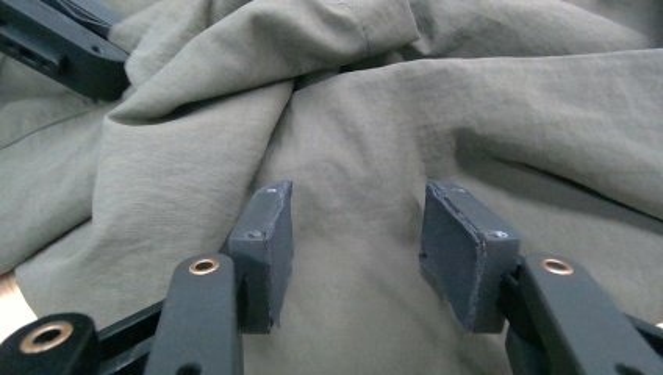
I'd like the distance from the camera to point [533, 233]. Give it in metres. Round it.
0.12 metres
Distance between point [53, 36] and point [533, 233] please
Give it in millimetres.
183 millimetres
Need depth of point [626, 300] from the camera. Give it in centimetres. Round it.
10 centimetres
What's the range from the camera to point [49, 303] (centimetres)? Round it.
10 centimetres
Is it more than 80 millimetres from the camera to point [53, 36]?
yes
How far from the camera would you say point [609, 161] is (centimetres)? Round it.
11 centimetres
